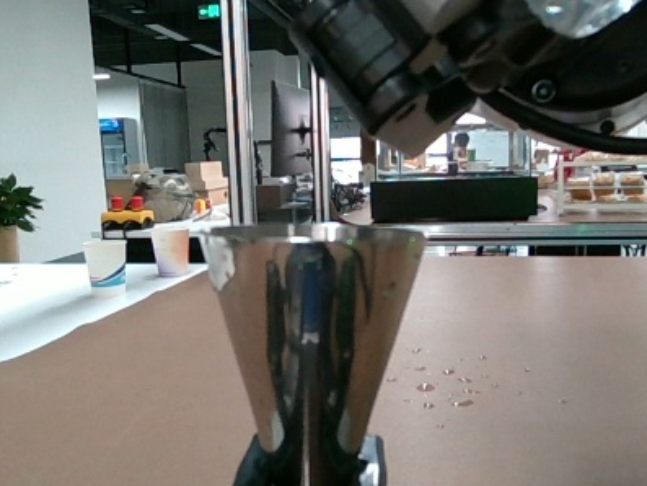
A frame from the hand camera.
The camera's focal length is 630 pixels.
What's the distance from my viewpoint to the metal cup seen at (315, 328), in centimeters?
Around 10.8 centimeters.
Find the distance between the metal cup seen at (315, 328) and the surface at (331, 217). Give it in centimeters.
I'd say 180.2 centimeters.
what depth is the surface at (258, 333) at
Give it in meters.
Around 0.112 meters.
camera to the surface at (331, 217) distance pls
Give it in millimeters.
It's roughly 1908 millimeters from the lens.
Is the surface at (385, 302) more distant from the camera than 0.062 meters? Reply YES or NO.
YES
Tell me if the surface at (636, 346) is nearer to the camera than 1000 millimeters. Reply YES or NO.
YES
